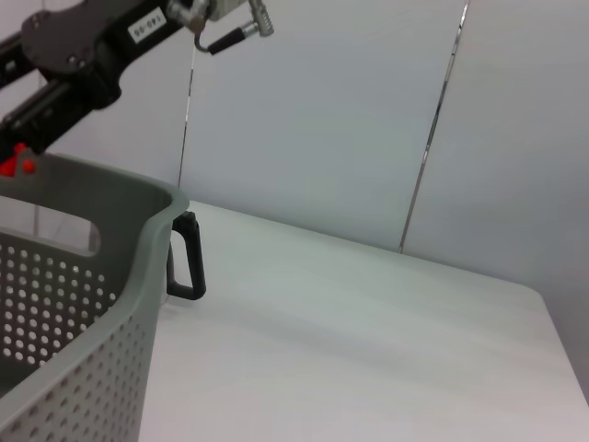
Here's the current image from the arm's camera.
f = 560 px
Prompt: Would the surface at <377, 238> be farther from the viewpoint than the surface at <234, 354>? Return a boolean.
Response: true

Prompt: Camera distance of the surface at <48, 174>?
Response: about 36.9 cm

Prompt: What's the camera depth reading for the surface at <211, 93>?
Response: about 88.0 cm

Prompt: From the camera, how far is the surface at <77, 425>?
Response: about 25.9 cm

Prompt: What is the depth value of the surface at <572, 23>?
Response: about 76.9 cm

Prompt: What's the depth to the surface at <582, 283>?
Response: about 86.6 cm

